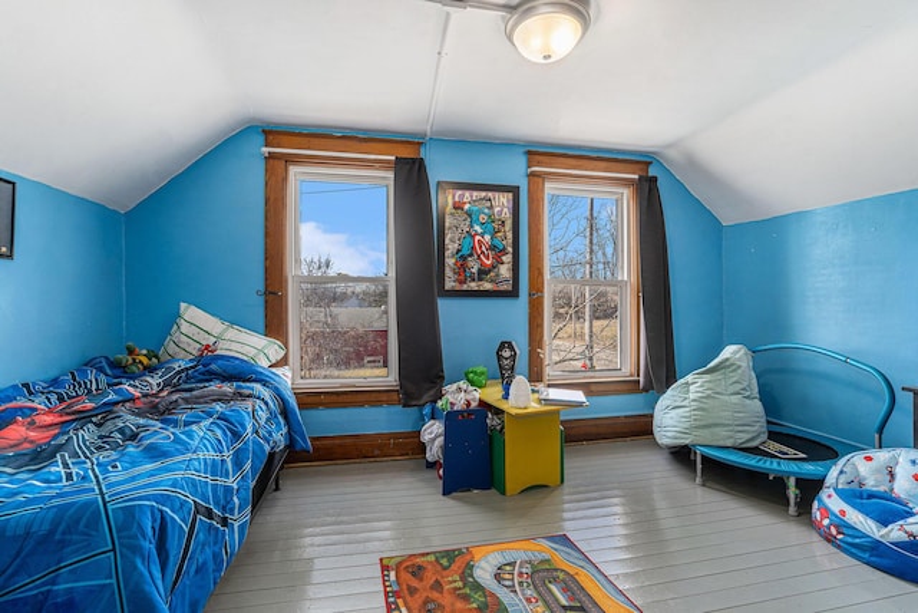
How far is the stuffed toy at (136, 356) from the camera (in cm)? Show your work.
Edges: (113, 360), (159, 357)
True size ≈ 29.5 cm
Size in pixels = √((159 − 113)² + (360 − 357)²) = 46 px
Focal length ≈ 430 px
Depth = focal length × true size ÷ size in pixels = 430 × 29.5 ÷ 46 = 275.8 cm
